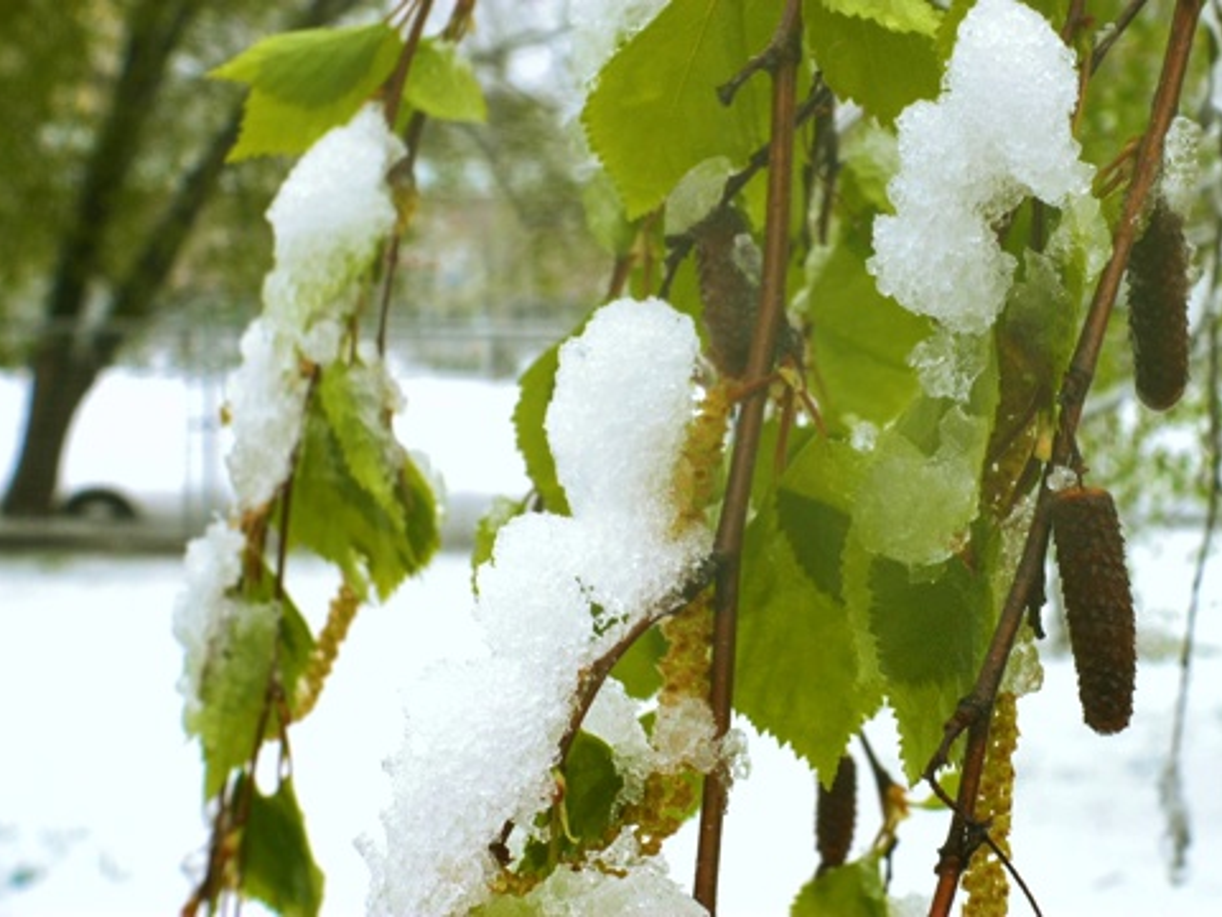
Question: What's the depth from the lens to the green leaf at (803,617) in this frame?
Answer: 11.1 inches

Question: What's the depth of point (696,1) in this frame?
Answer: 11.2 inches

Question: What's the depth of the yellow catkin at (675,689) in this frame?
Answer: 10.0 inches

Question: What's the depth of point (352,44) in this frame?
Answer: 14.1 inches

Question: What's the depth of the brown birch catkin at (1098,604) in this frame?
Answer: 10.0 inches

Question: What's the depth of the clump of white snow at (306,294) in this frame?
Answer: 13.2 inches

